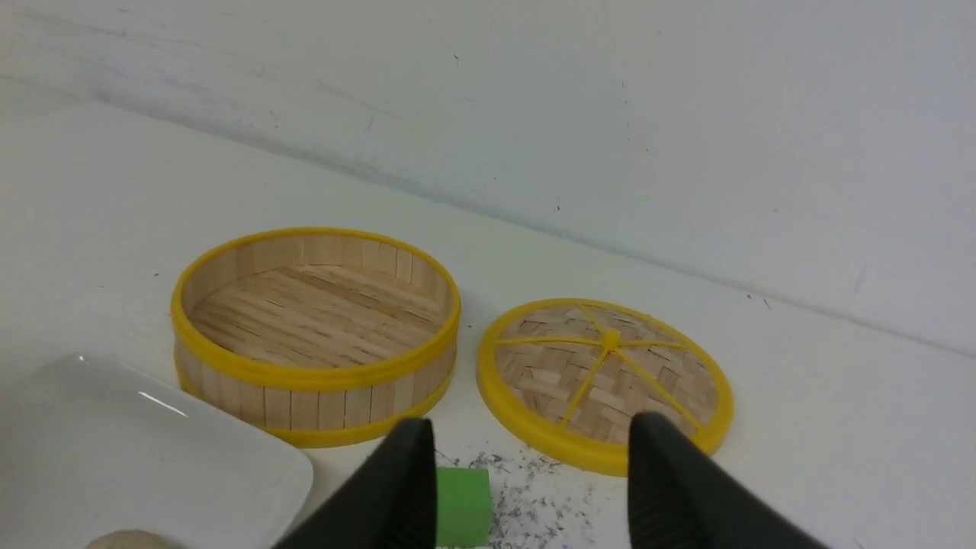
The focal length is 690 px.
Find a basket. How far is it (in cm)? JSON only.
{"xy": [316, 311], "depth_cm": 59.9}
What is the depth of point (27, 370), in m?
0.53
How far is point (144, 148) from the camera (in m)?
0.91
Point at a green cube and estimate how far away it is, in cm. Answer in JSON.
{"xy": [466, 512], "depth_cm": 43.1}
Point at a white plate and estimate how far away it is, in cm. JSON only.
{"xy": [126, 458], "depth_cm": 46.1}
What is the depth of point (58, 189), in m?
0.78
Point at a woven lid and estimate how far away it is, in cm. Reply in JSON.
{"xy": [584, 363], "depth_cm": 57.5}
